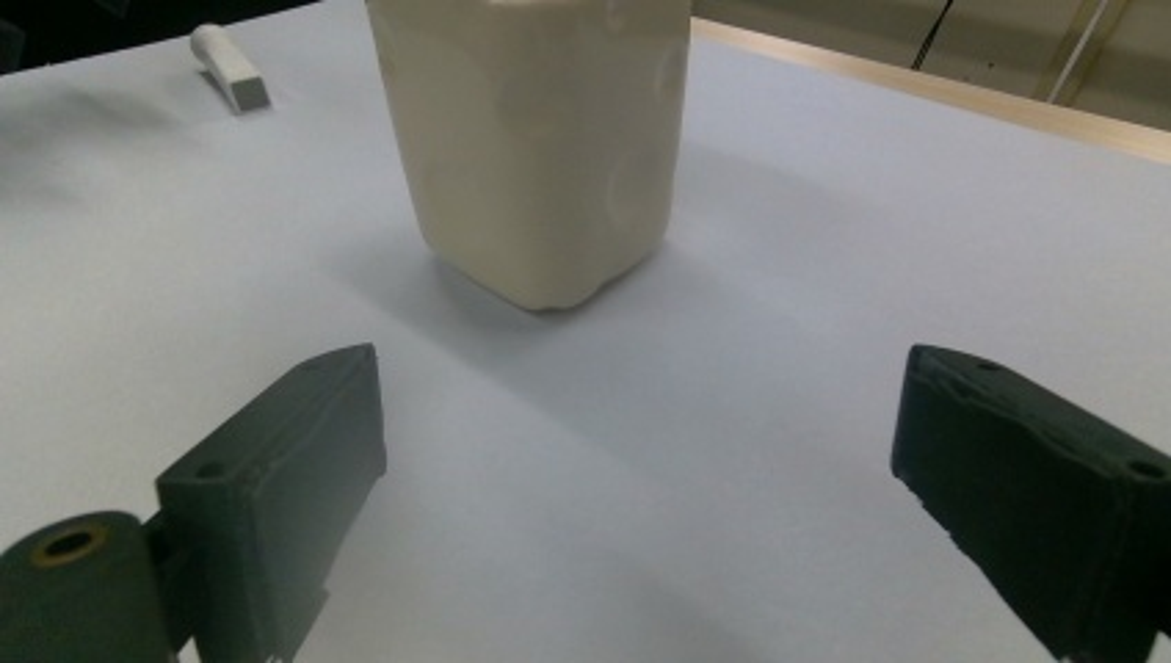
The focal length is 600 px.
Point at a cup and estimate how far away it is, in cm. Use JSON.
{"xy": [531, 136], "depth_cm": 16.4}
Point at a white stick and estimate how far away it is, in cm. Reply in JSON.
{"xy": [230, 67], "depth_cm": 34.6}
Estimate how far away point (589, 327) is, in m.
0.215
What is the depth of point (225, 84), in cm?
34.2
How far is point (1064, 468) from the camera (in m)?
0.066
